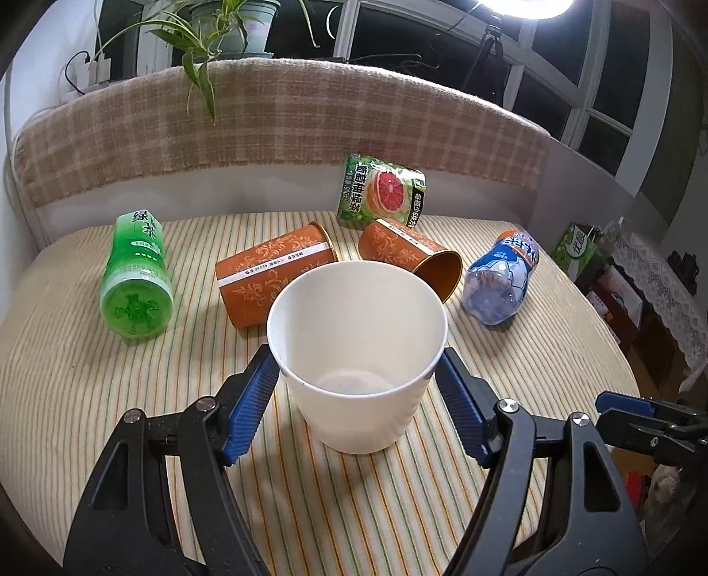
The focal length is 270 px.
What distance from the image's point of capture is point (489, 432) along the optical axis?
6.3 centimetres

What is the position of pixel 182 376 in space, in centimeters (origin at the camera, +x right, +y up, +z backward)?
(-12.5, -6.9, -15.8)

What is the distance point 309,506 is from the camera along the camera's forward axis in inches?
4.59

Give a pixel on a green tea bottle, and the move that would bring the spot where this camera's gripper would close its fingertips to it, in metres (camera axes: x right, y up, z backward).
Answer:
(135,279), offset (-0.152, 0.035, -0.012)

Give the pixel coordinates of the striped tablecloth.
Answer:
[111,399]

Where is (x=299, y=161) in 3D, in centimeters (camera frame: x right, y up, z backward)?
(-7.0, 14.9, -31.1)

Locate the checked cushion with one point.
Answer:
[275, 129]

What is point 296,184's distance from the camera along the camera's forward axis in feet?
1.096

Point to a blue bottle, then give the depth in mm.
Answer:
[502, 284], 214 mm

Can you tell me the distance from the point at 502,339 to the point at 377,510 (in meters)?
0.194

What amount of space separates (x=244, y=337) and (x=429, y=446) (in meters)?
0.158

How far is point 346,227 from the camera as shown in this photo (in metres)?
0.326

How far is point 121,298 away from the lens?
141mm

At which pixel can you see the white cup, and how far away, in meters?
(356, 350), 0.159 meters

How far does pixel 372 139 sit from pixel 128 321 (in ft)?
1.091

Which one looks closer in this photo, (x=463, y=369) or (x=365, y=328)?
(x=463, y=369)

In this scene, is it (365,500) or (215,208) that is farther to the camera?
(215,208)

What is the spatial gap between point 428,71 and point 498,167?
10.14 inches

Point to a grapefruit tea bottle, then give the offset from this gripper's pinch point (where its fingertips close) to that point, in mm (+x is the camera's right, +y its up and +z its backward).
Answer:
[383,193], offset (31, 131, -158)

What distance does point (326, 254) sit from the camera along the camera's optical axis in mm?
185

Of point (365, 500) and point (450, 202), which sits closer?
point (365, 500)

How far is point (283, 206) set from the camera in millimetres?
349

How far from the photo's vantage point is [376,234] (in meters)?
0.244
